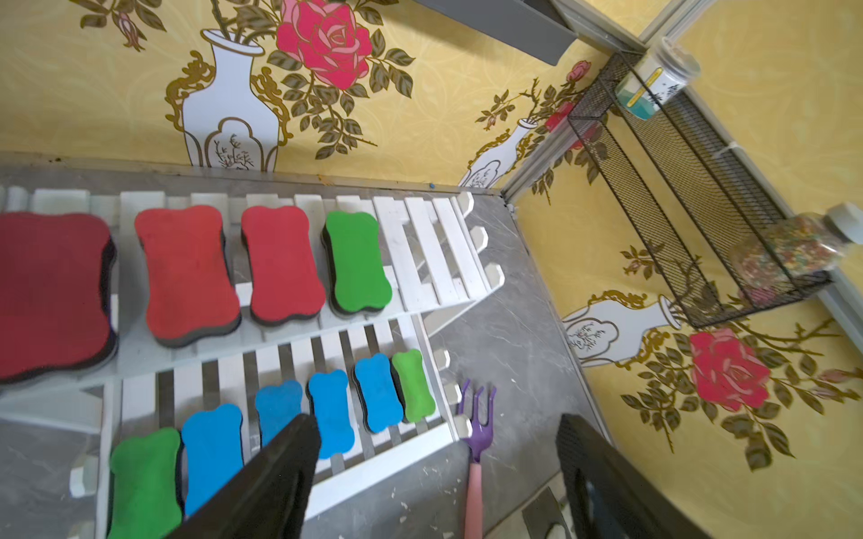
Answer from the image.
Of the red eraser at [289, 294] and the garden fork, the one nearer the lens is the red eraser.
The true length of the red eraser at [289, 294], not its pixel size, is 6.9 cm.
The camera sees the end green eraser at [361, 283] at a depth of 20.0 cm.
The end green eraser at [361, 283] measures 3.5 cm across.
